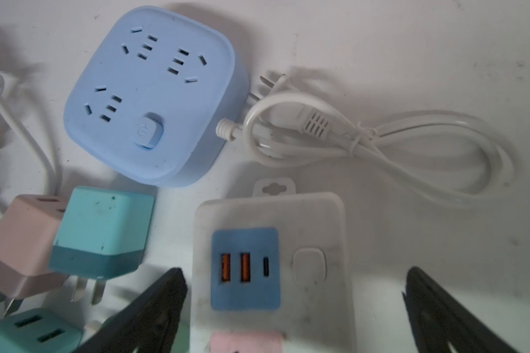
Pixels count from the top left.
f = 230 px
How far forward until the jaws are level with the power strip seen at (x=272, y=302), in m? 0.006
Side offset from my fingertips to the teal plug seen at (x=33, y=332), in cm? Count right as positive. -14.8
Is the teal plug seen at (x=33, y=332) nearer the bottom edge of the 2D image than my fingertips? yes
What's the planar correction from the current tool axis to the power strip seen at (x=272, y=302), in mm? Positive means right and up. (-10, -27)
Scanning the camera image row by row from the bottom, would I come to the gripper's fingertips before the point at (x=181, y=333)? no
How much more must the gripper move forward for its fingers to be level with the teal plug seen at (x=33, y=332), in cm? 1.1
